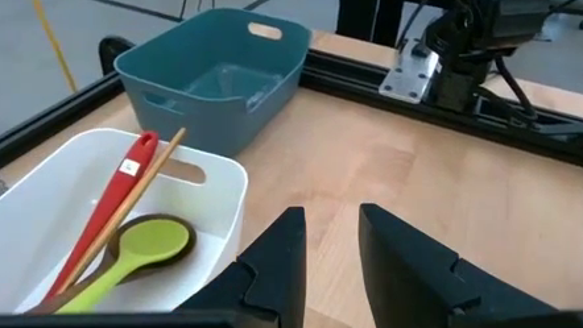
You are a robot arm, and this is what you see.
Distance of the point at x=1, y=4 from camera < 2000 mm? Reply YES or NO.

NO.

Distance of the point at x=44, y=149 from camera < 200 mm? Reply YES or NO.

NO.

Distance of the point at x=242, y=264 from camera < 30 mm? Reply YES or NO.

NO.

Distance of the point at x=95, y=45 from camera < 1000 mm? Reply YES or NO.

NO.

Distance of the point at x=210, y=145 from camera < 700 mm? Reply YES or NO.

YES.

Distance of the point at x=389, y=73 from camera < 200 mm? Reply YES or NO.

NO.

